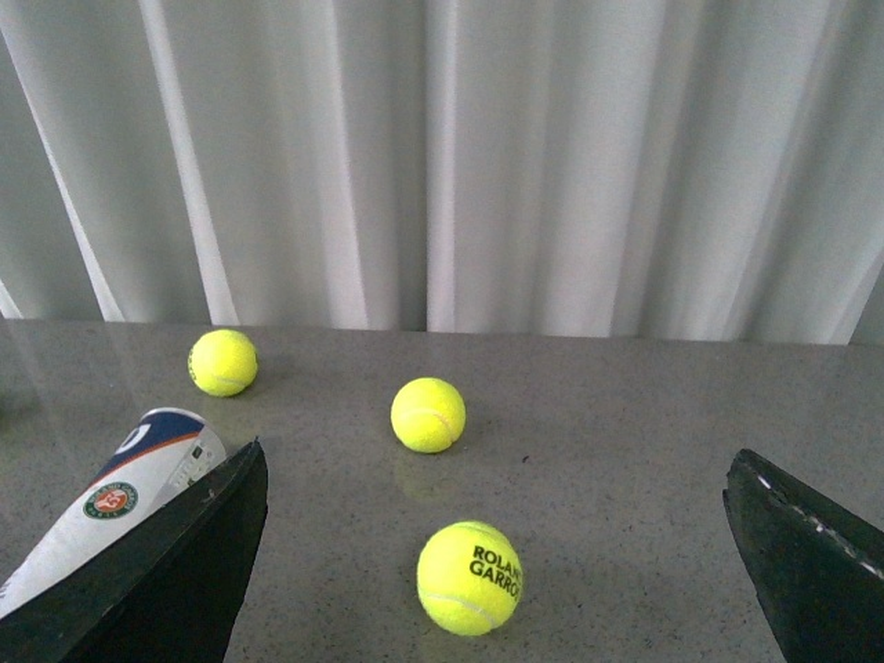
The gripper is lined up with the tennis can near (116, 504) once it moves 224 millimetres left and 206 millimetres down.
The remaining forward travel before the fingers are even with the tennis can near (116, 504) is 180 millimetres.
